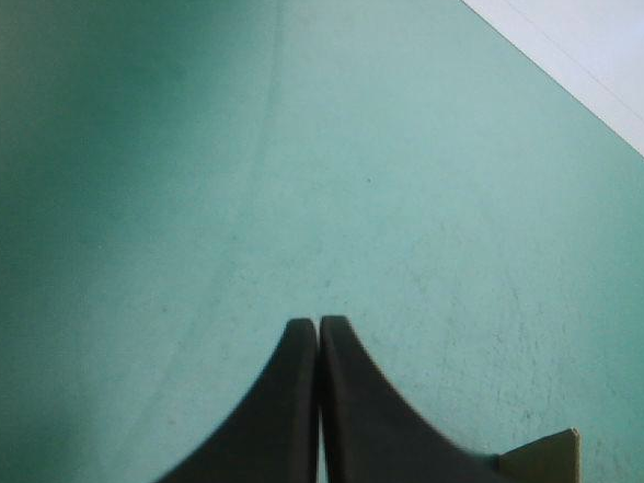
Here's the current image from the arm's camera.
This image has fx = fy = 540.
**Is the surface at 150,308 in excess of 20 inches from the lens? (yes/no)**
No.

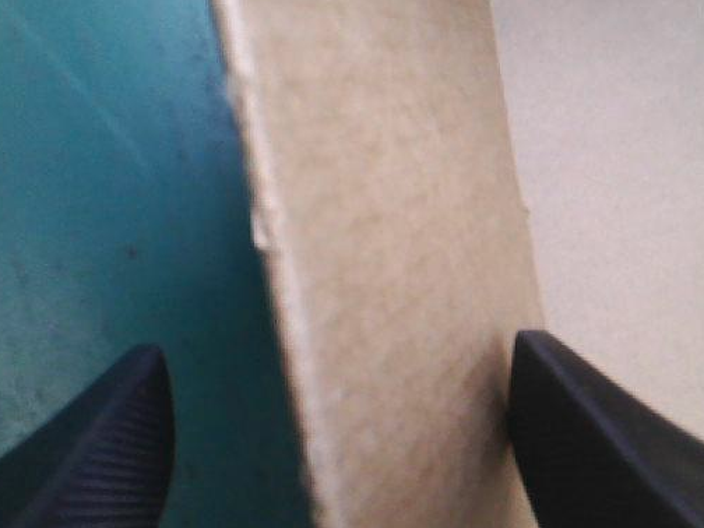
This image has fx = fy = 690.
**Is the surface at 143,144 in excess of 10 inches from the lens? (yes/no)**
No.

